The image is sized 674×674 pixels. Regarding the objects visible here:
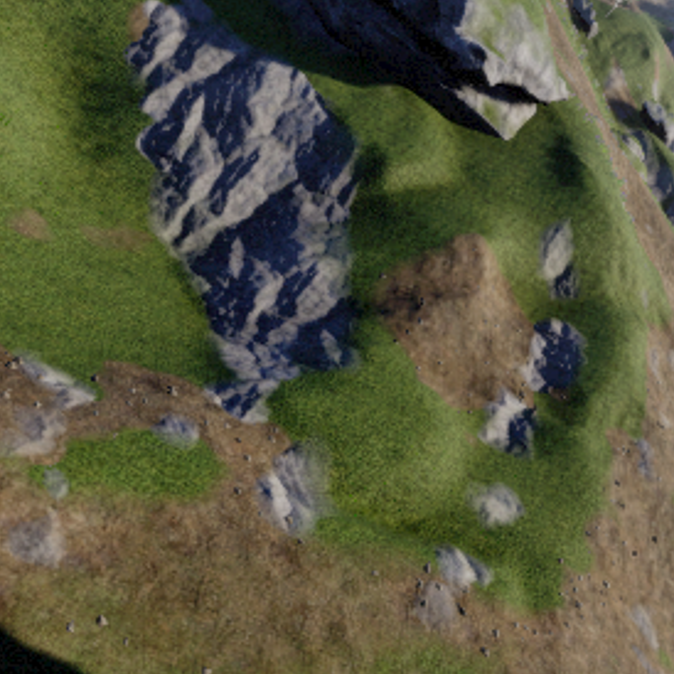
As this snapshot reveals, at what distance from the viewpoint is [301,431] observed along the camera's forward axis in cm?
2881

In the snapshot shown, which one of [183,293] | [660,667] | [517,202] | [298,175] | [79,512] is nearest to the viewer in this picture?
[79,512]

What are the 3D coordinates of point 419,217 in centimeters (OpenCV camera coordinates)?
(438, -569, 4140)

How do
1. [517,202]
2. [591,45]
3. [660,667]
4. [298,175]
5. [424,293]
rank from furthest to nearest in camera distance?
[591,45]
[517,202]
[298,175]
[424,293]
[660,667]

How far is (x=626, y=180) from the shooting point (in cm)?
5028

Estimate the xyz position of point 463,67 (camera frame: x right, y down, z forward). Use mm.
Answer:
(6810, -13445, 43345)

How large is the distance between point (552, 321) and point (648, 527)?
41.6 ft

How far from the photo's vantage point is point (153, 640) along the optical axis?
18684 mm

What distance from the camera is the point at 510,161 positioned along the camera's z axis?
46.5 m

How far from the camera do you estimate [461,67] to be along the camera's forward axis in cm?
4336

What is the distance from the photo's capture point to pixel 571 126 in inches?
2017

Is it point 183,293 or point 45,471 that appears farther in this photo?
point 183,293

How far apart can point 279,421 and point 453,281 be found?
1462 centimetres

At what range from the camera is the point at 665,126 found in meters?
66.3

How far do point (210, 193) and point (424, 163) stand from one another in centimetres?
1120

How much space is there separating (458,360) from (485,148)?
1521 centimetres

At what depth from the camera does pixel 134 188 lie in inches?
1554

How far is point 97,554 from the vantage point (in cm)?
1990

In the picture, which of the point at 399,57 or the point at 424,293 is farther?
the point at 399,57

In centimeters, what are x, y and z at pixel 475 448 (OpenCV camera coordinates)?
(608, 496, 3330)

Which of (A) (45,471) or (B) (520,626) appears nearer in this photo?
(A) (45,471)

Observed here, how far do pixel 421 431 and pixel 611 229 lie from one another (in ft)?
70.5

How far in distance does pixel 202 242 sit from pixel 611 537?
23.2 m
